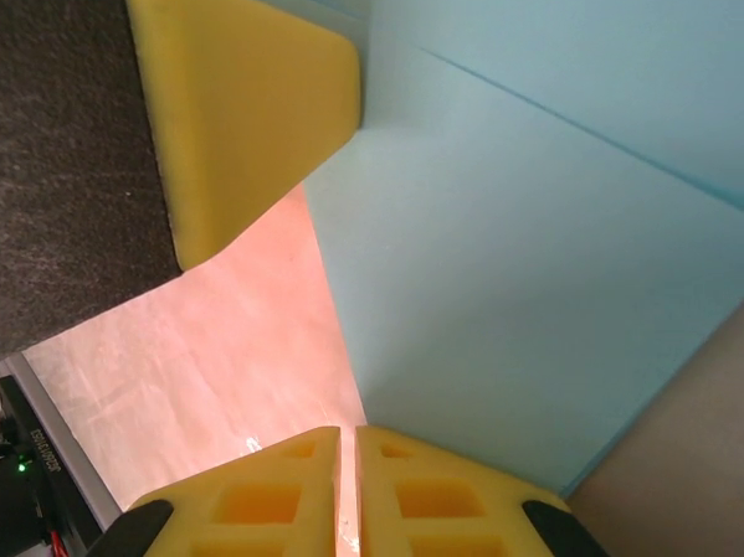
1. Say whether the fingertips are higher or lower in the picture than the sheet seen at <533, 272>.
In the picture, the fingertips appear lower than the sheet seen at <533, 272>.
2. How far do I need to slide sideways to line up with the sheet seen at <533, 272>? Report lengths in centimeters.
Around 2.5 centimeters to the right.
